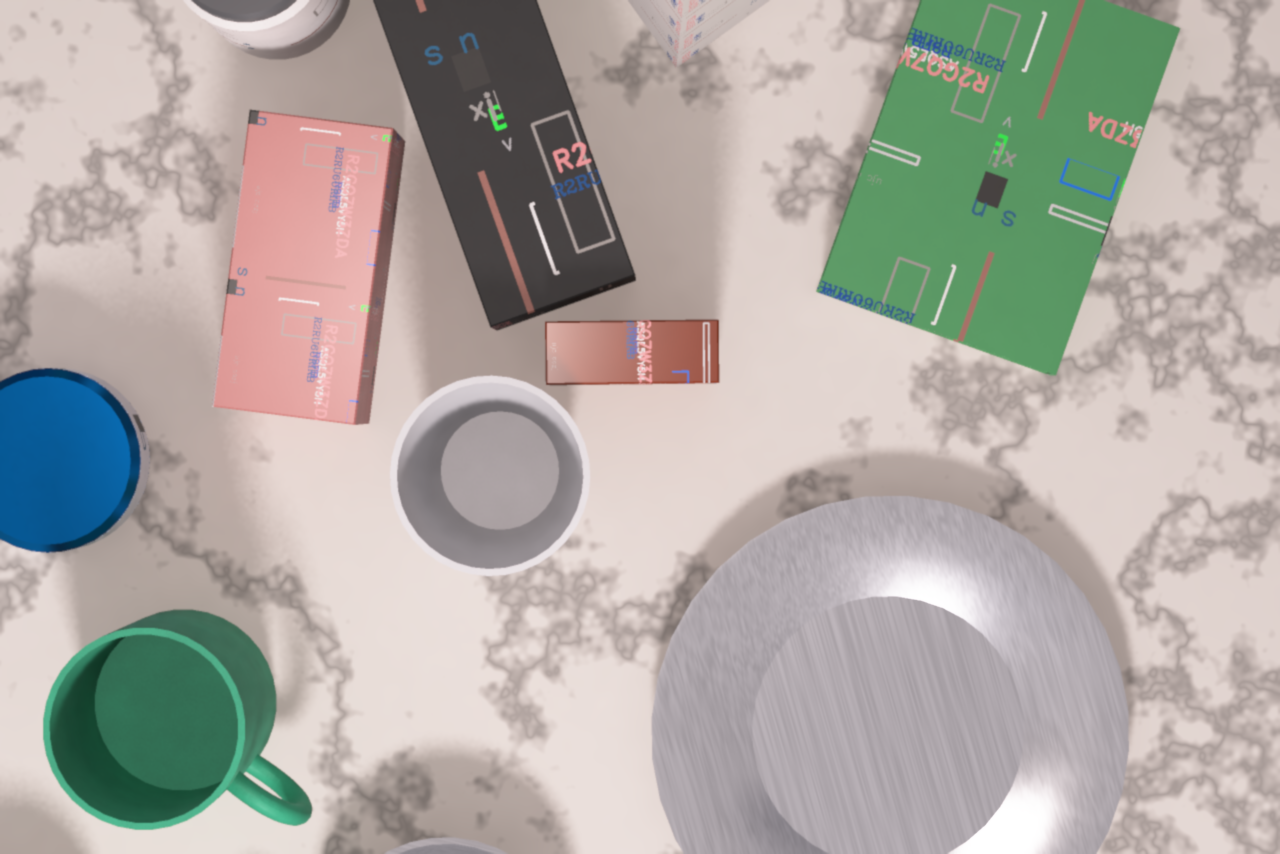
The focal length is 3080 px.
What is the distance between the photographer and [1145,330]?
1.445m

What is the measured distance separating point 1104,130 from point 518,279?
282 millimetres

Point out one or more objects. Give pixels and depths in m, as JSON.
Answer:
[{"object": "box", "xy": [309, 268], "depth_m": 1.371}, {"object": "mug", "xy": [167, 724], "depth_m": 1.443}]

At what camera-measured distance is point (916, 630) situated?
1442 millimetres

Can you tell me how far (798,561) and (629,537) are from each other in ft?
0.264

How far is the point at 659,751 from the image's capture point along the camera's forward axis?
1.431 meters

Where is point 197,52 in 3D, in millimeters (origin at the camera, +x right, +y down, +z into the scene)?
(-207, -176, 1443)

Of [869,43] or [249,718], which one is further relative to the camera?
[869,43]

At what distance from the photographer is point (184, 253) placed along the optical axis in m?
1.444

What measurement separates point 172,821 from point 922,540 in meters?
0.368

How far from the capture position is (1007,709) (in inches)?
56.79

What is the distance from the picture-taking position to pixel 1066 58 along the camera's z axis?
1.422m

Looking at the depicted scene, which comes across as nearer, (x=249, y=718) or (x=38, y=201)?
(x=249, y=718)

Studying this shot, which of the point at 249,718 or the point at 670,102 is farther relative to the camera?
the point at 670,102

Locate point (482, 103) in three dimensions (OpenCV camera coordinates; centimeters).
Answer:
(-7.0, -14.5, 137.6)

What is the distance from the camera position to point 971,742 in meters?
1.443

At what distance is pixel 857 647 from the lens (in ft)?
4.732

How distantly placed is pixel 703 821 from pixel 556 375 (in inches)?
9.02
